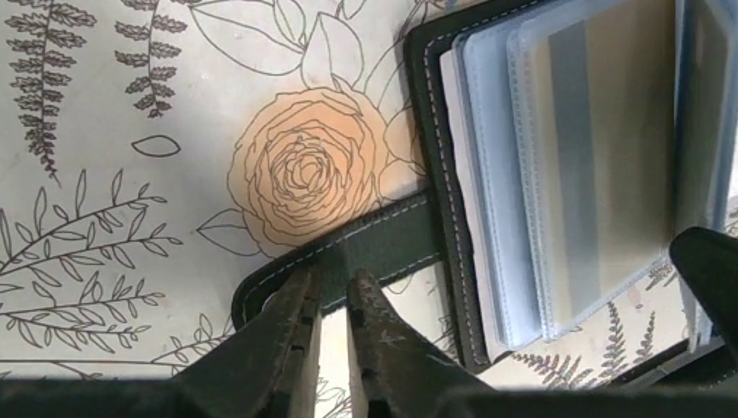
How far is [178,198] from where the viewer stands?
0.129 metres

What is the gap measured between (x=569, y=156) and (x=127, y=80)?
0.359 ft

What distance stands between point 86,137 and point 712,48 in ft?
0.500

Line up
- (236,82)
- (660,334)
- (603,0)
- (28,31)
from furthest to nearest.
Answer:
(660,334), (603,0), (236,82), (28,31)

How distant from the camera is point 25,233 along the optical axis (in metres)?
0.116

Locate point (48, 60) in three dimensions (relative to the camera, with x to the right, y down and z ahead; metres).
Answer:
(-0.057, -0.027, 0.108)

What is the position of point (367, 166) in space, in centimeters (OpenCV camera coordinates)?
(-0.1, -1.0, 15.1)

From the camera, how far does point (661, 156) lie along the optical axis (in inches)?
7.31

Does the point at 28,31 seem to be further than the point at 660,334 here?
No

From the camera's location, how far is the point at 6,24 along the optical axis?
103 millimetres

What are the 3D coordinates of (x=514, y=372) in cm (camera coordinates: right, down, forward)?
(4.7, 5.3, 20.7)

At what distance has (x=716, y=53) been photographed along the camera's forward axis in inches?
6.40

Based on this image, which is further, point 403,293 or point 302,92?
point 403,293

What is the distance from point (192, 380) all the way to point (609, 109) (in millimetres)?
132

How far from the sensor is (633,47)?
0.165 meters

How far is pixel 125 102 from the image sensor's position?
117 mm

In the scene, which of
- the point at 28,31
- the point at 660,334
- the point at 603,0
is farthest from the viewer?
the point at 660,334

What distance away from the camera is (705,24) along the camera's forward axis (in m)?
0.165

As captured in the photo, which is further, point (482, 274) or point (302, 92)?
point (482, 274)

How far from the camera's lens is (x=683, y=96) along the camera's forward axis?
18.1 centimetres

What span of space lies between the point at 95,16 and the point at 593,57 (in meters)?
0.115

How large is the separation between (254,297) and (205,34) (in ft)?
0.200

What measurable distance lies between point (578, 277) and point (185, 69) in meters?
0.123
